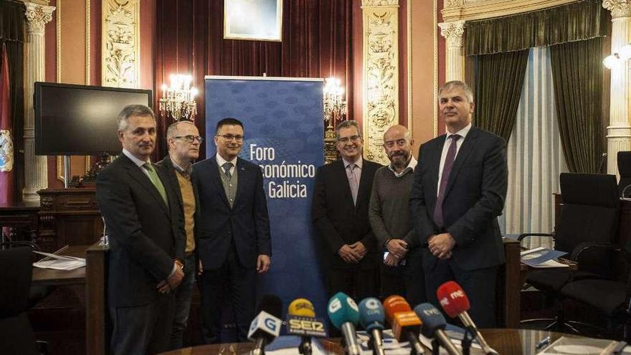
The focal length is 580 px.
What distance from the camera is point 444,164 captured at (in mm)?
2838

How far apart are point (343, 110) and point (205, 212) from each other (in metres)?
4.94

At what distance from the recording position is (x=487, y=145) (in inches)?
108

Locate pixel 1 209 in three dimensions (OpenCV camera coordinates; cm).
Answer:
(-286, 29, 531)

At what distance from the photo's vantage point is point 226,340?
3.36m

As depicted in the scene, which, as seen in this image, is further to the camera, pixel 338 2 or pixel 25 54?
pixel 338 2

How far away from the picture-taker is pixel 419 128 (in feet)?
25.8

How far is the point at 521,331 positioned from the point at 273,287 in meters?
2.13

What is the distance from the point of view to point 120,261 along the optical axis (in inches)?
101

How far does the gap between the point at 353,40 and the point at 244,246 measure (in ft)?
18.4

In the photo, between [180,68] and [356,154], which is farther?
[180,68]

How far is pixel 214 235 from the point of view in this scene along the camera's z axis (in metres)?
3.27

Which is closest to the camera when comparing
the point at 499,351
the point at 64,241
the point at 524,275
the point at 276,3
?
the point at 499,351

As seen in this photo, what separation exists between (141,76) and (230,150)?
4.30 m

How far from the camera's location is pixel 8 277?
233 centimetres

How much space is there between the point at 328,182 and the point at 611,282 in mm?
1974

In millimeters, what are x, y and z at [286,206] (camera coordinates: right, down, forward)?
(-193, 196, 3885)

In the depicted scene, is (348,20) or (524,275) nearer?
(524,275)

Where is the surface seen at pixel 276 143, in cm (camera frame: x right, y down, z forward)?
(-26, -23, 392)

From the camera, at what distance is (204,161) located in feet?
11.3

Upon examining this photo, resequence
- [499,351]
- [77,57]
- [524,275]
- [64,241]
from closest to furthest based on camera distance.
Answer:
1. [499,351]
2. [524,275]
3. [64,241]
4. [77,57]

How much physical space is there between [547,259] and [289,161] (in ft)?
5.60

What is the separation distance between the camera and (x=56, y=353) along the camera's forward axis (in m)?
3.58
